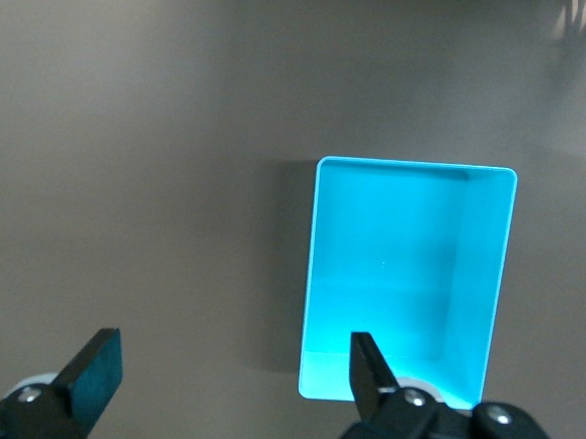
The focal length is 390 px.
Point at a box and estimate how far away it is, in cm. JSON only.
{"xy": [405, 276], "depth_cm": 58.9}
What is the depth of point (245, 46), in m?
0.544
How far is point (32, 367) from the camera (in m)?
0.615
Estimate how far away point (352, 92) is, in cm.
55.0
